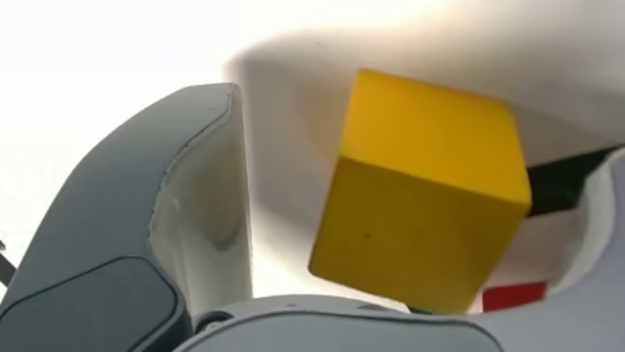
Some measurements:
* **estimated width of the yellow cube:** 40 millimeters.
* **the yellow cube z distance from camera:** 111 millimeters.
